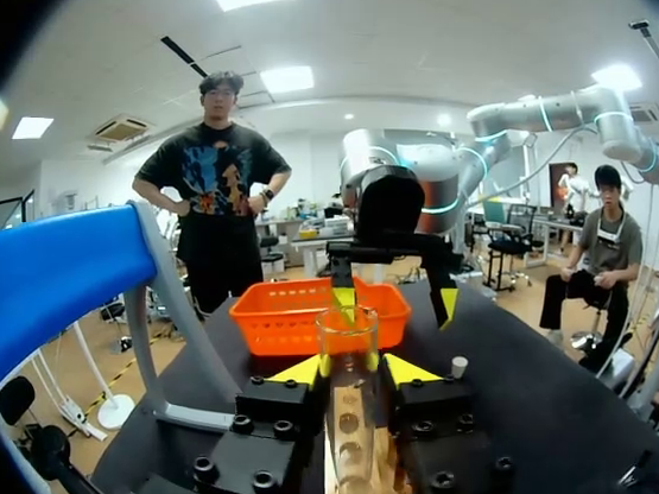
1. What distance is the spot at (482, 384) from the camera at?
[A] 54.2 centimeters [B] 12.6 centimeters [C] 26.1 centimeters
[C] 26.1 centimeters
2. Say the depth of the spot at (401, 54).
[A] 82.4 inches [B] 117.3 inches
[A] 82.4 inches
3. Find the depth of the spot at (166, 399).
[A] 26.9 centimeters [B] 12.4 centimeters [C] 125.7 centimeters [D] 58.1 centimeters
[A] 26.9 centimeters
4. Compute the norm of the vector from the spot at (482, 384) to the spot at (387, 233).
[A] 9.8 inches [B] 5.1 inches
[A] 9.8 inches
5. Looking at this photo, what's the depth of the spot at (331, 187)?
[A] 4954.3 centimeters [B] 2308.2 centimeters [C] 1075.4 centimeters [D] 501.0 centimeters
[D] 501.0 centimeters
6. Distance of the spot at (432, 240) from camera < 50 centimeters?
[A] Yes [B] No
[A] Yes
